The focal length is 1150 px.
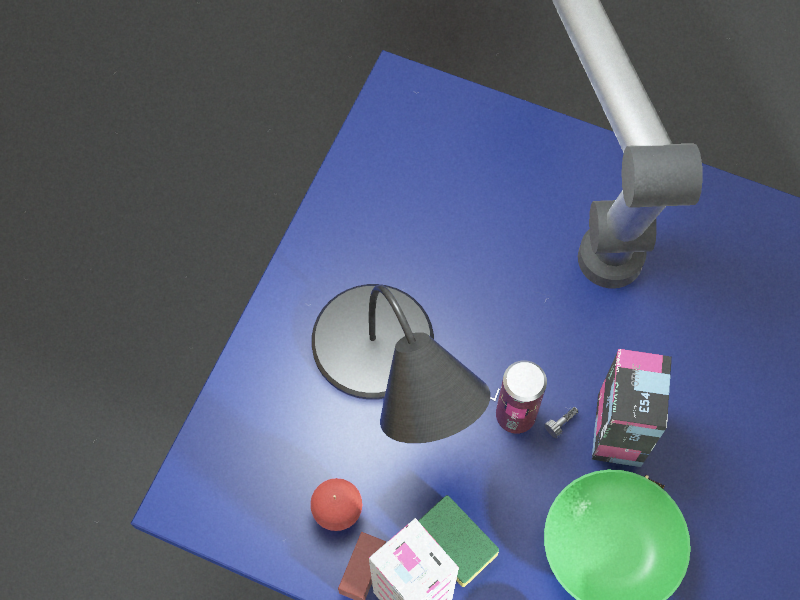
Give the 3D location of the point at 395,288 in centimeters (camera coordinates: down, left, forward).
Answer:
(-1.6, 0.6, 157.5)

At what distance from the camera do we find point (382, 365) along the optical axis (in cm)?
152.5

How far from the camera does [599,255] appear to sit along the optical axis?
1.562m

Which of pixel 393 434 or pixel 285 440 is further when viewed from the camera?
pixel 285 440

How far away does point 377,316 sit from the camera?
1.554 meters

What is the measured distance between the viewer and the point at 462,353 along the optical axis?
1.551 m

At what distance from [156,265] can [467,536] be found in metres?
1.099

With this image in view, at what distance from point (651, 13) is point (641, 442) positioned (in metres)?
1.420

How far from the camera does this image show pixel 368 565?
1.399 metres

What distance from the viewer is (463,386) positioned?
1.278 m

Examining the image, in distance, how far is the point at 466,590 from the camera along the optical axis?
4.665ft

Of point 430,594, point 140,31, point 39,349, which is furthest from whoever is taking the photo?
point 140,31

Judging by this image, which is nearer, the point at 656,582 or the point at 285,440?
the point at 656,582

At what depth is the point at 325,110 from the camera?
244.0 centimetres

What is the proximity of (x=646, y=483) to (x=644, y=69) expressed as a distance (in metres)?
1.288

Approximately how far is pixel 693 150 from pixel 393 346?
481 millimetres

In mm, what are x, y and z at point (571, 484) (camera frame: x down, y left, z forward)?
(229, -213, 1431)
